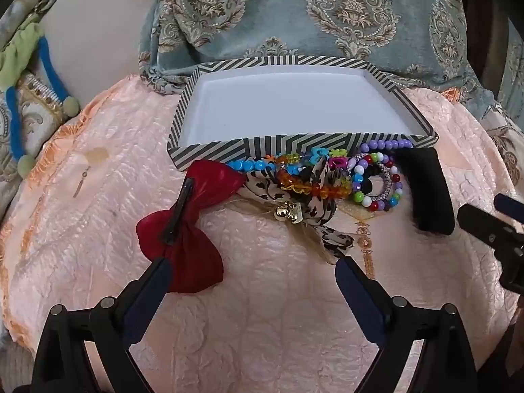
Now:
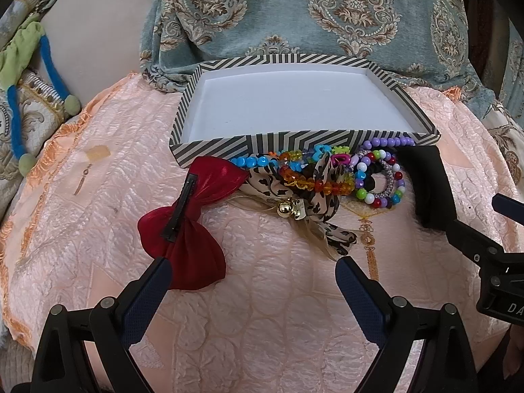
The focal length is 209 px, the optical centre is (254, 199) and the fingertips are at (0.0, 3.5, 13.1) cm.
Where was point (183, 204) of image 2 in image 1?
[181, 207]
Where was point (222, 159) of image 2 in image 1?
[220, 163]
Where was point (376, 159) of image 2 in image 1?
[374, 161]
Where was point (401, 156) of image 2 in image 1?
[398, 158]
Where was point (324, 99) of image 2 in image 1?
[323, 102]
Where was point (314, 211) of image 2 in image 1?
[311, 215]
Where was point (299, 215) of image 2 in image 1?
[296, 219]
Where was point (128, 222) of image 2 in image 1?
[127, 226]
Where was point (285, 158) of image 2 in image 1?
[283, 161]
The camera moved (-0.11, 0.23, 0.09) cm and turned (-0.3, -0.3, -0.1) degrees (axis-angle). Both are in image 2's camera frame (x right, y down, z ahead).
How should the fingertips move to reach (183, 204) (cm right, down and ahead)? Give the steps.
In image 1: (181, 207)
Lens distortion: small
Corrected for the turn = (181, 207) rotated by (0.3, 0.3, 0.1) degrees = (182, 206)
Disparity in y = 206 - 204 = 2 px, too small to triangulate
Estimated depth ≈ 15.0 cm
Right of the camera ≈ -5.3 cm
Down from the camera ≈ 0.3 cm
From the fingertips = (right, down, depth) - fingertips = (-5.3, 0.3, 15.0) - (0.0, 3.5, 13.1) = (-5.3, -3.2, 1.9) cm
Between the fingers? no
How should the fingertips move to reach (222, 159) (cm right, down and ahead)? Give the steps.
In image 1: (220, 163)
Lens distortion: small
Corrected for the turn = (220, 163) rotated by (0.3, 0.3, 0.1) degrees = (221, 162)
Disparity in y = 162 - 159 = 3 px, too small to triangulate
Estimated depth ≈ 16.9 cm
Right of the camera = (x - centre x) * depth / focal length = (222 - 254) * 16.9 / 209 = -2.6 cm
Down from the camera = (y - centre y) * depth / focal length = (159 - 199) * 16.9 / 209 = -3.2 cm
From the fingertips = (right, down, depth) - fingertips = (-2.6, -3.2, 16.9) - (0.0, 3.5, 13.1) = (-2.6, -6.7, 3.8) cm
Between the fingers? no
